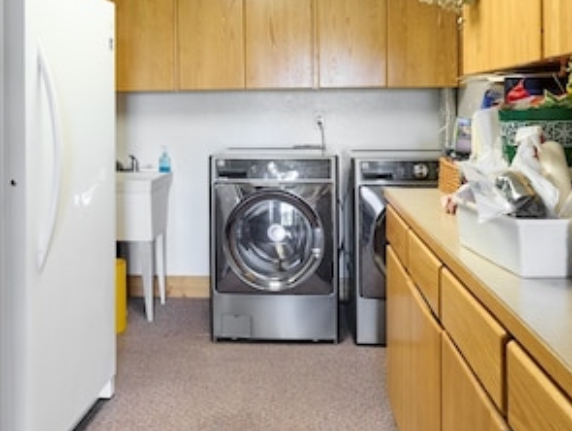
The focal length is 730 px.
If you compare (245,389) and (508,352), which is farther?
(245,389)

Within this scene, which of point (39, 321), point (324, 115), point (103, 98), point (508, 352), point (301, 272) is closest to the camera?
point (508, 352)

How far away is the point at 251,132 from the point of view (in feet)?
16.2

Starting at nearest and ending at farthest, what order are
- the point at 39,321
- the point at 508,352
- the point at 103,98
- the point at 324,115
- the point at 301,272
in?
the point at 508,352, the point at 39,321, the point at 103,98, the point at 301,272, the point at 324,115

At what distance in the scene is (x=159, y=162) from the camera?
16.1 ft

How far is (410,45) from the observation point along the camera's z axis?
4.44m

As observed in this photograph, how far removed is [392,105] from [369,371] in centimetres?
195

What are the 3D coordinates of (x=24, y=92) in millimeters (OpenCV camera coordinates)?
(-788, -370, 2113)

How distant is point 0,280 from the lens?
216 centimetres

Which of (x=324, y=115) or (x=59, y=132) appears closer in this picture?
(x=59, y=132)

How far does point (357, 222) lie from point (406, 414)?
1729mm

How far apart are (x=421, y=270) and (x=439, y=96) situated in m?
2.88

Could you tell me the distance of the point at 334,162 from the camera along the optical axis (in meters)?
4.03

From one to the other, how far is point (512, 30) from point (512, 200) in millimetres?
723

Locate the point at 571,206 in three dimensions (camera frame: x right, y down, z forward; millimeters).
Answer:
(602, -22, 1642)

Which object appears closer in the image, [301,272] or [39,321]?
[39,321]

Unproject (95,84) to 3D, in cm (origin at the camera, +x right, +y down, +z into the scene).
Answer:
(-73, -50, 272)

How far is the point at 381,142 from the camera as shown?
4.93 metres

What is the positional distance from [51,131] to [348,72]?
8.27 feet

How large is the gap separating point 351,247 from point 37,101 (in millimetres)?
2431

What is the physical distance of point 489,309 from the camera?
1.48 metres

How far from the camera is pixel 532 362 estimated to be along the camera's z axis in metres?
1.21

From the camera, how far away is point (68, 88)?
96.0 inches
